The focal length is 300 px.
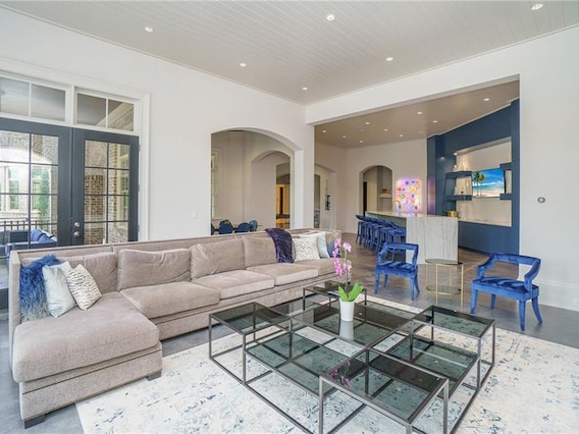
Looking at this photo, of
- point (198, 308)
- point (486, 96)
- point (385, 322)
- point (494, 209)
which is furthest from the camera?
point (494, 209)

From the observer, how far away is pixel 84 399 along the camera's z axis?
2081 millimetres

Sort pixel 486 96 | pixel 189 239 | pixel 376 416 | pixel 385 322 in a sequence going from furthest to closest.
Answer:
1. pixel 486 96
2. pixel 189 239
3. pixel 385 322
4. pixel 376 416

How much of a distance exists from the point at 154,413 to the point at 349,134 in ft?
33.3

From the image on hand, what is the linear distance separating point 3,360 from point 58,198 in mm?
2236

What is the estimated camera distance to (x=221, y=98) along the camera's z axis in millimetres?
5926

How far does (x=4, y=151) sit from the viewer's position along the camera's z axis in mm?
3733

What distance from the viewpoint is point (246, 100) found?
6.36 m

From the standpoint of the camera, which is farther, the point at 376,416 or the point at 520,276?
the point at 520,276

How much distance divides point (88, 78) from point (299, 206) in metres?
4.89

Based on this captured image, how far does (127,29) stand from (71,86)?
3.68 feet

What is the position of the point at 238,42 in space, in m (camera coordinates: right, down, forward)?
(-0.78, -2.63, 4.56)

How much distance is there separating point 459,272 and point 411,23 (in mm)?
4724

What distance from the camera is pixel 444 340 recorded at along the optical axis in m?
3.15

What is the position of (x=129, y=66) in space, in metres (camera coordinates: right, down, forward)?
(-2.52, -2.37, 4.72)

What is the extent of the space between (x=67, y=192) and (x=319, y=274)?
378 cm

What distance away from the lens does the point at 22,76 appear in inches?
152

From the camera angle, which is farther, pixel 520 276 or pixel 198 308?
pixel 520 276

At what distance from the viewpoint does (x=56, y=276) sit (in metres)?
2.56

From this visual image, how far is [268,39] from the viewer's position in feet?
14.7

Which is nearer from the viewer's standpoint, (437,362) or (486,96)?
(437,362)

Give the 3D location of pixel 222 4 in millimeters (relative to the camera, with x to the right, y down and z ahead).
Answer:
(-810, -2566, 3655)

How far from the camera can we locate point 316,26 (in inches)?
164
